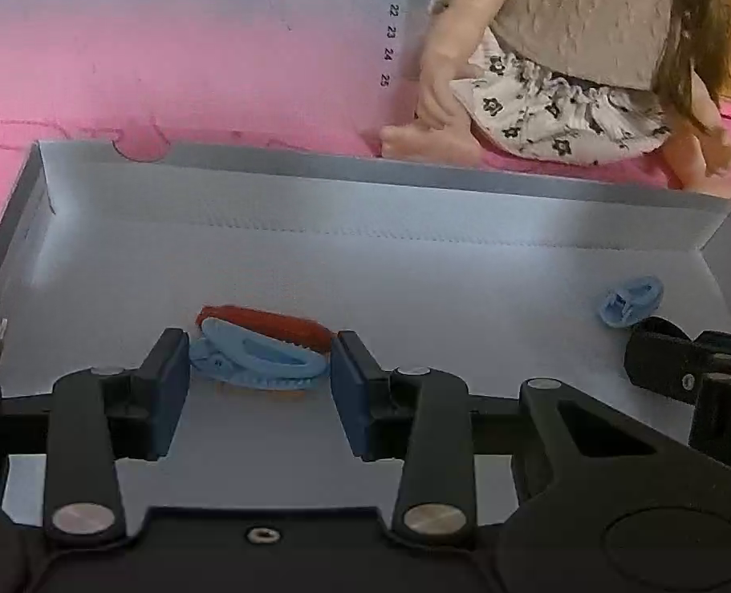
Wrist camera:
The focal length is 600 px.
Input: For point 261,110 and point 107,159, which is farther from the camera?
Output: point 261,110
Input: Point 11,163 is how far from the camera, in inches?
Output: 8.1
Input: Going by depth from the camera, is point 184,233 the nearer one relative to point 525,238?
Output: Yes
